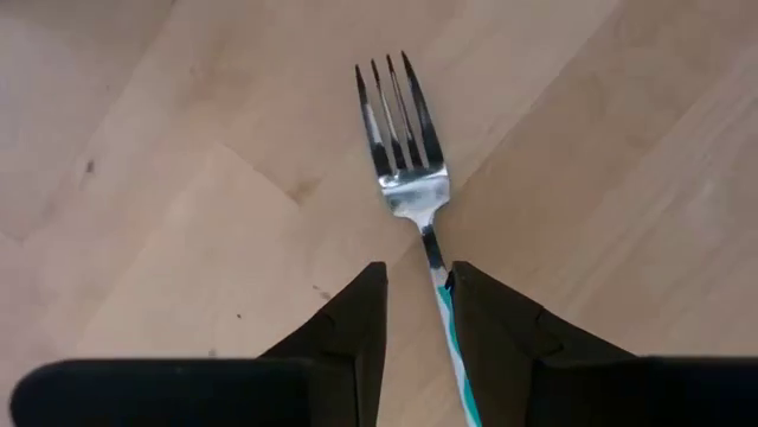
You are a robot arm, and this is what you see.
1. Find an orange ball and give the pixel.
not in view
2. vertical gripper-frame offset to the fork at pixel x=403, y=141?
up by 3.1 centimetres
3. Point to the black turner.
not in this picture
